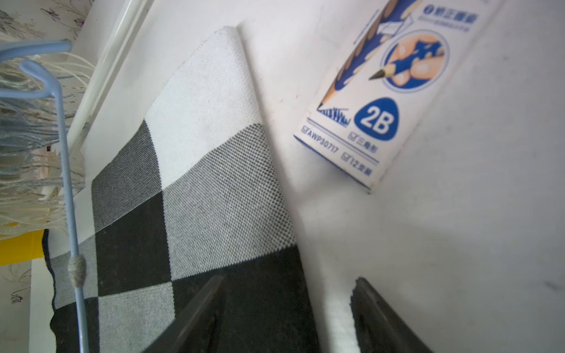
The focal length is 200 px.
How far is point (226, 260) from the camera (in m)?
0.137
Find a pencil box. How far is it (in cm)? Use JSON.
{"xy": [405, 50], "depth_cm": 8.4}
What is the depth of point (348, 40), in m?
0.098
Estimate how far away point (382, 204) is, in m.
0.096
